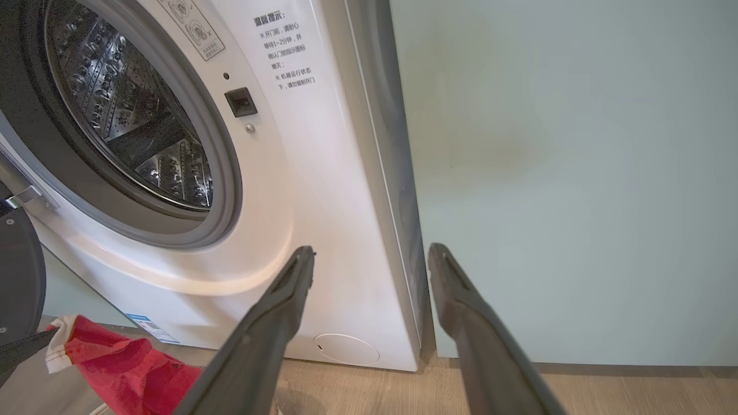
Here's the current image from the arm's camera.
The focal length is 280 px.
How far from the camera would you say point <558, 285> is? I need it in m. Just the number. 0.292
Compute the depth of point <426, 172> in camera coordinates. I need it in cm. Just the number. 23.9
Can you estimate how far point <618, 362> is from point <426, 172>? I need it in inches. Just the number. 15.4
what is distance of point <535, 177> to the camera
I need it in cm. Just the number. 22.4
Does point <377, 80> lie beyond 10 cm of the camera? Yes.
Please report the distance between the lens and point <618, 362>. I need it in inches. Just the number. 14.3
